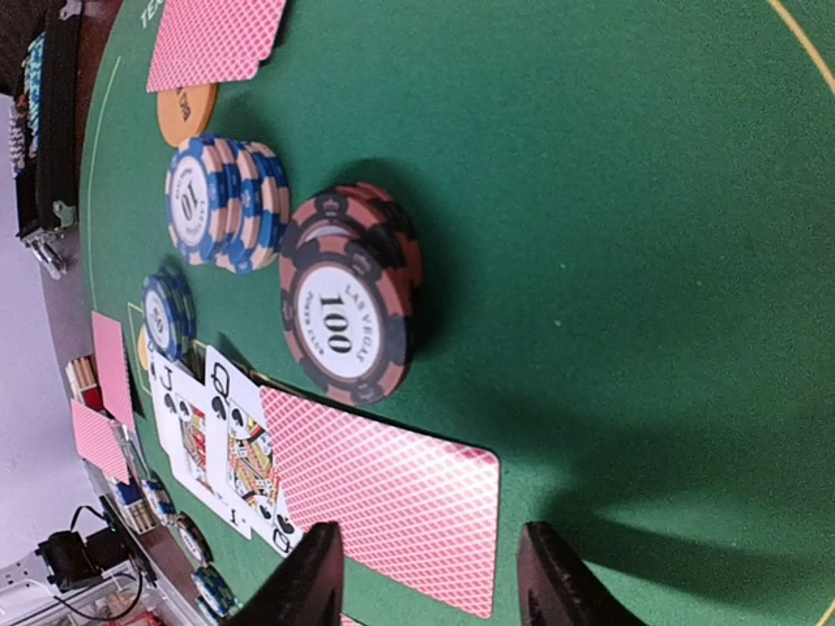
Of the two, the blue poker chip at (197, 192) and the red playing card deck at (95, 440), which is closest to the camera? blue poker chip
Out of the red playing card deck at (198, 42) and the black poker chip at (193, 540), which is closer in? red playing card deck
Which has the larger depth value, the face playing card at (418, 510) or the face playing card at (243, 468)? face playing card at (243, 468)
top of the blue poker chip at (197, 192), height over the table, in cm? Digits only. 1.7
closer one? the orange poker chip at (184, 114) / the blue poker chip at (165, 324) orange poker chip
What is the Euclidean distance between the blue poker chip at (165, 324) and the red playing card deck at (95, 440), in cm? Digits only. 28.9
